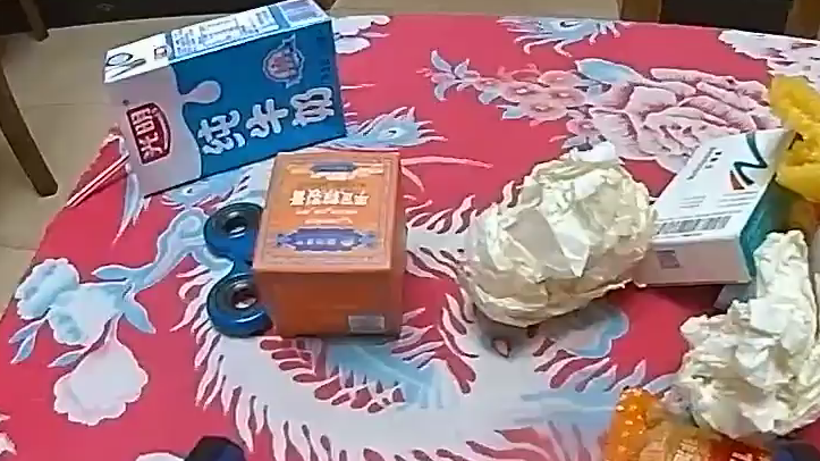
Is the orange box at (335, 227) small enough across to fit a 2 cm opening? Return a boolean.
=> false
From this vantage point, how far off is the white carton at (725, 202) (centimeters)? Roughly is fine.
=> about 25 cm
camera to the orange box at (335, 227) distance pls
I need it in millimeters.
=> about 214 mm
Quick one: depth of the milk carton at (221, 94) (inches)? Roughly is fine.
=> about 11 in
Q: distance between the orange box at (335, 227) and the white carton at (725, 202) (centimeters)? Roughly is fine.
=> about 14 cm
